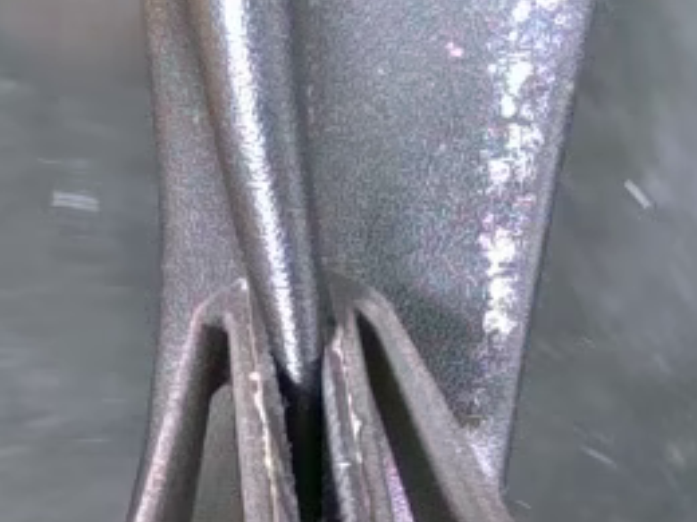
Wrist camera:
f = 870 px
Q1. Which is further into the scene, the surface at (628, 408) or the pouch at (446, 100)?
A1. the surface at (628, 408)

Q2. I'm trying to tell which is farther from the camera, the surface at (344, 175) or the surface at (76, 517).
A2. the surface at (76, 517)

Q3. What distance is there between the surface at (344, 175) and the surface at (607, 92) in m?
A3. about 0.087 m

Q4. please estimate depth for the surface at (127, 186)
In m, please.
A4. about 0.190 m

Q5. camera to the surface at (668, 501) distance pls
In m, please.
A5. about 0.208 m

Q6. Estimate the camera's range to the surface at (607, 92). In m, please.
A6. about 0.198 m

